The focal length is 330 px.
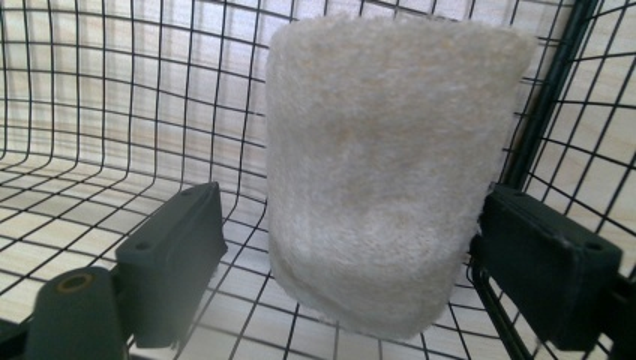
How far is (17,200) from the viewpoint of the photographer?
16.9cm

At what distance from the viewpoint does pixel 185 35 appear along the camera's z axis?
0.130 metres

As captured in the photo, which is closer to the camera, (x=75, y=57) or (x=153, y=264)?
(x=153, y=264)

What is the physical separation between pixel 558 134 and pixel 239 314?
6.37 inches

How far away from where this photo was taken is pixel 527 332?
0.144 meters

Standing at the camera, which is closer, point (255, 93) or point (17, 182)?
point (255, 93)

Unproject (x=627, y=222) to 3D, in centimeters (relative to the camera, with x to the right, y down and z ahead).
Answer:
(11.9, 1.7, 12.4)

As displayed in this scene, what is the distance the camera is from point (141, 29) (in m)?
0.133

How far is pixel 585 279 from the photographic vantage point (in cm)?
6.0

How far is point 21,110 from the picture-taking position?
15.3 cm

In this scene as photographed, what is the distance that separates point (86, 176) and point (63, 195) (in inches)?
0.54

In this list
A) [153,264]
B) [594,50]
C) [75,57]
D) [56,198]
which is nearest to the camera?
[153,264]

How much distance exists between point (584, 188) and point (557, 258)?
0.081 meters

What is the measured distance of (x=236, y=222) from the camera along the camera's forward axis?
15.1 centimetres

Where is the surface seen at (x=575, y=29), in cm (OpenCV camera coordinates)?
(8.6, -5.0, 10.8)

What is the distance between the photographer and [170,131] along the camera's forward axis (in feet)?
0.471

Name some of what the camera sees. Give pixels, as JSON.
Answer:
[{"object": "cream fluffy towel roll", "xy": [383, 171]}, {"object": "black wire basket", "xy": [113, 113]}]

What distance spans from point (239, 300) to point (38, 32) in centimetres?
15.1
